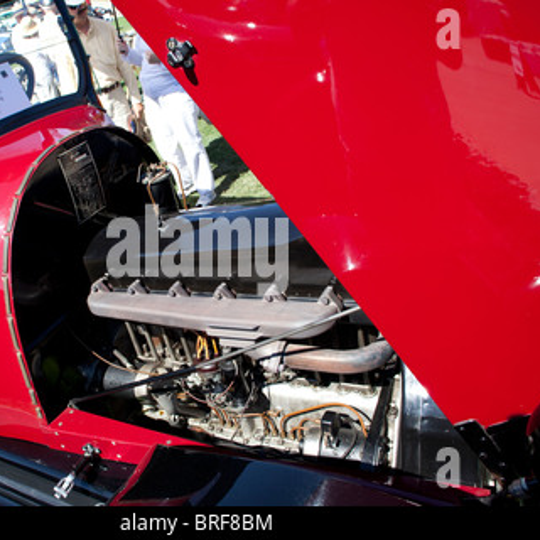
From the look of it, the person's white trousers seen at <179, 139> is 3.62 m from the camera.
